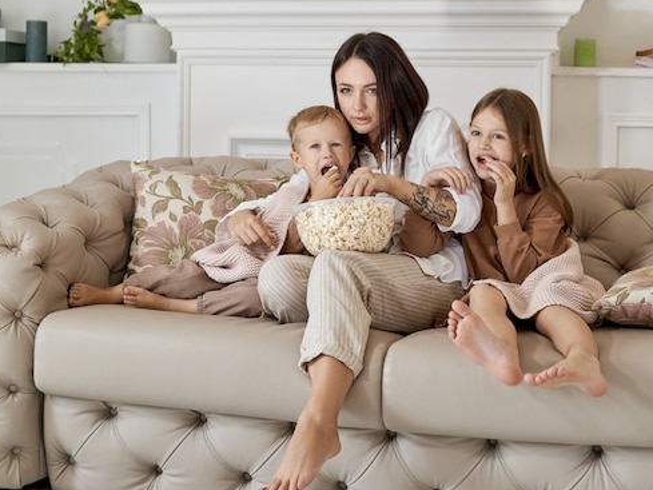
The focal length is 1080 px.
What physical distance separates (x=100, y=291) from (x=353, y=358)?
713 mm

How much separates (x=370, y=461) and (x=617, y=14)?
2274 millimetres

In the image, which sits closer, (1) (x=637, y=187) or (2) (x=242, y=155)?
(1) (x=637, y=187)

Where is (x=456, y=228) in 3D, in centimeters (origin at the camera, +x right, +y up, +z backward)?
(28, 3, -232)

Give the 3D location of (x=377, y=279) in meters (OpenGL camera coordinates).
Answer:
(0.10, -0.07, -2.14)

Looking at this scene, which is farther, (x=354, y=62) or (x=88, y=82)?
(x=88, y=82)

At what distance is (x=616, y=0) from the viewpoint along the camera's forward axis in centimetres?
371

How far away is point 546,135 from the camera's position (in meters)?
3.47

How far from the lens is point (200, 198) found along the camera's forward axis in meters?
2.62

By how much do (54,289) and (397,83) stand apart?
891 millimetres

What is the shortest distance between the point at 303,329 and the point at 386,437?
26 cm

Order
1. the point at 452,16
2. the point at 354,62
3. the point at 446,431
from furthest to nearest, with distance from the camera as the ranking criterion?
the point at 452,16
the point at 354,62
the point at 446,431

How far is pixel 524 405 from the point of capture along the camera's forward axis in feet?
6.18

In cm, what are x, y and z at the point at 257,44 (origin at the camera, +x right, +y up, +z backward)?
(-23, 67, -360)

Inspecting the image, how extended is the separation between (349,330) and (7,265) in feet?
2.47

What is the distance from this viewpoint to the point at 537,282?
221 centimetres

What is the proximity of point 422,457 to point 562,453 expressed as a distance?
0.84 feet

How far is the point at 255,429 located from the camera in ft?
6.85

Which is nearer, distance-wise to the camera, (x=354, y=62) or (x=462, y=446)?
(x=462, y=446)

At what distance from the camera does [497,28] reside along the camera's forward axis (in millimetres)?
3443

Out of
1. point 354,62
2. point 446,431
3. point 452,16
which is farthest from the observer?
point 452,16

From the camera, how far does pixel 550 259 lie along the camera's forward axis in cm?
227

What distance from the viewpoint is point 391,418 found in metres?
1.95
